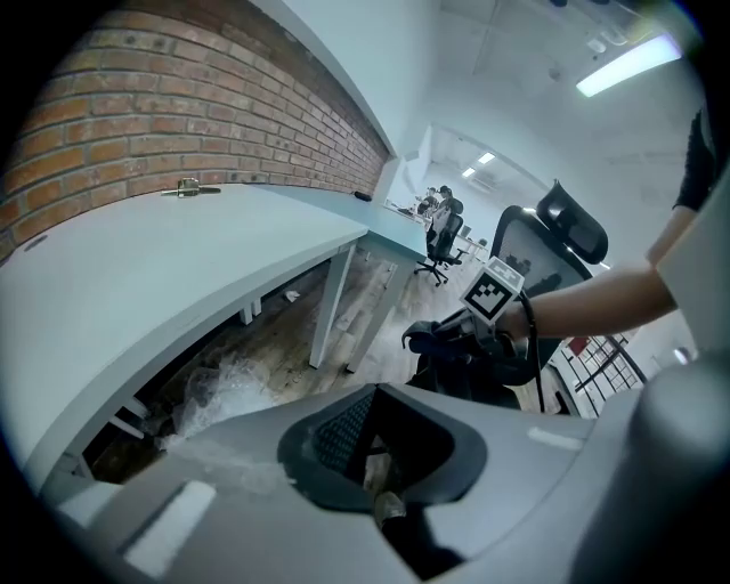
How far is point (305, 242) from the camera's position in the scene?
10.14 inches

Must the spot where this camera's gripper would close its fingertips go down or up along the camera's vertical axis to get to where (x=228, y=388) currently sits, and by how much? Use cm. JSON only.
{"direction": "down", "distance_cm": 29.9}

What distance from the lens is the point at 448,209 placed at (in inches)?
77.84

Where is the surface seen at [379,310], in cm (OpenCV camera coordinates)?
(2.7, 4.3, 68.0)

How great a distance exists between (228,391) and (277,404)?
0.707 feet

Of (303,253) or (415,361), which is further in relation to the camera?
(415,361)

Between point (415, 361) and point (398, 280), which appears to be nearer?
point (398, 280)

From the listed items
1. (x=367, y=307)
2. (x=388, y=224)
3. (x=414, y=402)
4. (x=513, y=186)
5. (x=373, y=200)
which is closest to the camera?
(x=414, y=402)

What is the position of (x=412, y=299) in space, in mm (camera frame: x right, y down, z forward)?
(447, -7, 1891)

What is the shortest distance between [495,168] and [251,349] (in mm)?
5761

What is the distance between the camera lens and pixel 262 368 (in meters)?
0.661

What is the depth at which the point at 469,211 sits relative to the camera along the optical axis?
4.006 meters

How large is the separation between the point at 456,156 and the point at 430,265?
3474mm

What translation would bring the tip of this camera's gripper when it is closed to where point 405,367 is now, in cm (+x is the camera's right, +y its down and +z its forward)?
(21.5, 40.5, 99.3)

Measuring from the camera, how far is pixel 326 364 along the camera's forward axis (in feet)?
3.021

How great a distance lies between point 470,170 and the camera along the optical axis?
3455 millimetres

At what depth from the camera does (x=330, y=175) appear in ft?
3.636

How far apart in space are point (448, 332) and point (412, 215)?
80.58 inches

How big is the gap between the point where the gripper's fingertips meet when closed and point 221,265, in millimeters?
195

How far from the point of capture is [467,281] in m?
3.516

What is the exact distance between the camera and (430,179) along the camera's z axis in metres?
3.975

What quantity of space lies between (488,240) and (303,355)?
5211mm

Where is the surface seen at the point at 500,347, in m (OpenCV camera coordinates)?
(0.206, 0.077, 0.235)

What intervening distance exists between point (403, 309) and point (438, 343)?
4.391 feet

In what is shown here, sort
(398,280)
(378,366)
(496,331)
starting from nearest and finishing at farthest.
1. (496,331)
2. (398,280)
3. (378,366)

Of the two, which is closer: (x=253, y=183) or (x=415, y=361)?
(x=253, y=183)

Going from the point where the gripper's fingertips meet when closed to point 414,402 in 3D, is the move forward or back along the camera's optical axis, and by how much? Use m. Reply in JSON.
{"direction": "back", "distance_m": 0.028}
